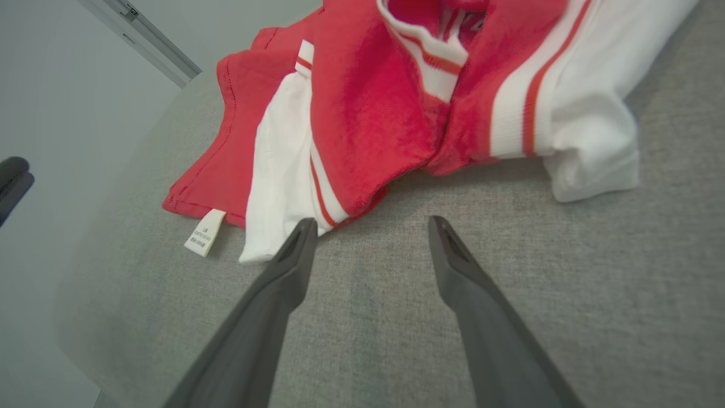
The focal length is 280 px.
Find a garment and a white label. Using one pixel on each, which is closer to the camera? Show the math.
Garment: at (439, 88), depth ≈ 10.1 cm
White label: at (200, 241), depth ≈ 18.6 cm
Compare the depths: 10.1 < 18.6
Answer: garment
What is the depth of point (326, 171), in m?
0.12
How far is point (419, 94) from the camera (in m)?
0.11
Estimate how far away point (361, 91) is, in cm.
12.9
